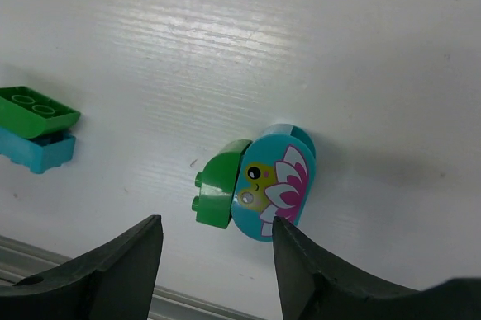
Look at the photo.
[request] The small green lego sideways from the fingers: how far?
[reply] Right 0.002 m.
